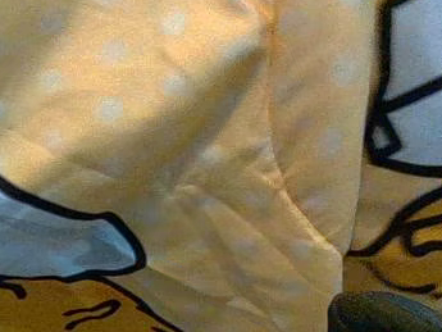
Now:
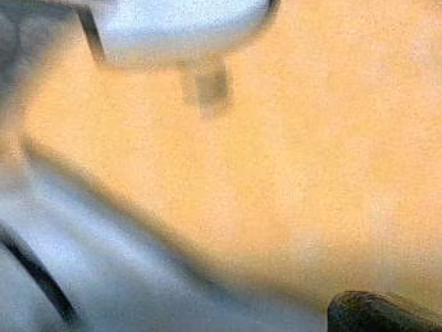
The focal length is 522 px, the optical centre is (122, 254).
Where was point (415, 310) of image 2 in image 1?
on the gripper
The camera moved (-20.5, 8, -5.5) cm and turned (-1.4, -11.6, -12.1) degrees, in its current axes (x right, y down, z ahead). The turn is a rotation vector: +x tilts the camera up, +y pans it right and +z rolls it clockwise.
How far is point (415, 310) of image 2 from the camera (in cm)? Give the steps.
Same point in image 1: it moves with the camera, so can't triangulate
Estimated depth ≈ 8.5 cm
